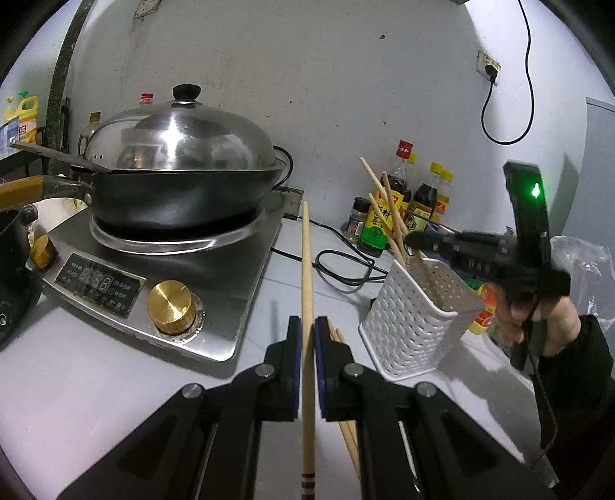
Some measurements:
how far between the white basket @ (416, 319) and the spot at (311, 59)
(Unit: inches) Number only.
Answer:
22.4
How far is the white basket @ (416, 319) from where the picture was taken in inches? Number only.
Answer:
8.2
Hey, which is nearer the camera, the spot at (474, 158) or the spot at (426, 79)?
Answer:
spot at (426, 79)
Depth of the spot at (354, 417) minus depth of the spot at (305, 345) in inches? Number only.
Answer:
-2.2
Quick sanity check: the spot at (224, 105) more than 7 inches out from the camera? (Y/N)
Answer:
Y
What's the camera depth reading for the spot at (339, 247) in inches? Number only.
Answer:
20.3
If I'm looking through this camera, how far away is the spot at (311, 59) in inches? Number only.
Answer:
15.7
